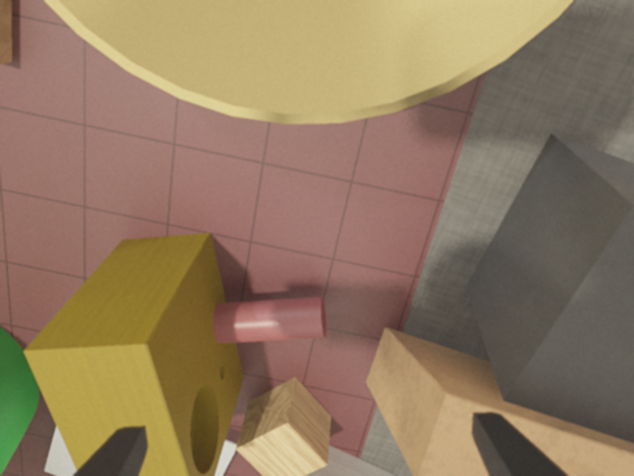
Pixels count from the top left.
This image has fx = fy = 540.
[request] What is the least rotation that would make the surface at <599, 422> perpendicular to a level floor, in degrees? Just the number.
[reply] 90
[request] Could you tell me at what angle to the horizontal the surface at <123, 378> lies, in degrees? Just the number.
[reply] 0
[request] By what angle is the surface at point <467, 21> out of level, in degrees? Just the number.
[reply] 32
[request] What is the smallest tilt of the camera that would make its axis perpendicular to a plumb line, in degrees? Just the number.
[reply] 63
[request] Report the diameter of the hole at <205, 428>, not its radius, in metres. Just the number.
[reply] 0.029
